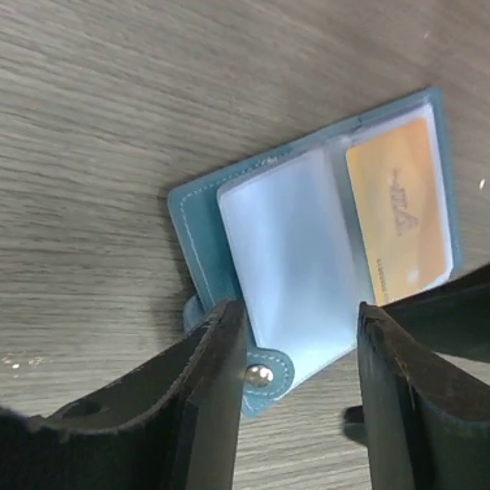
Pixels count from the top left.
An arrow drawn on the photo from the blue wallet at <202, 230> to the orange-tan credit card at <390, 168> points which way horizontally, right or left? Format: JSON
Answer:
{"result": "right"}
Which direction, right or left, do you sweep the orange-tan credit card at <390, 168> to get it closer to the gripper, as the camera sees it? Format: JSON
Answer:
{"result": "left"}
